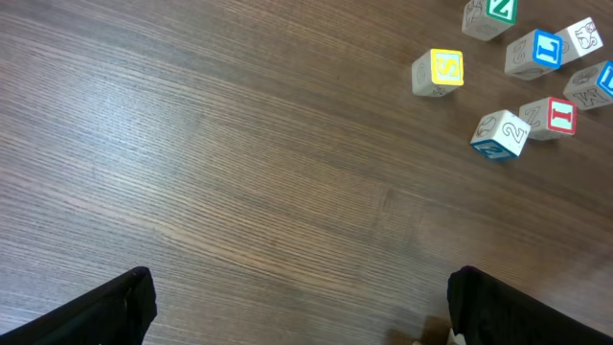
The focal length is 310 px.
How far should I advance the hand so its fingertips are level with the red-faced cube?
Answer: 7.7 in.
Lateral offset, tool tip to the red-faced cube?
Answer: 8.4 in right.
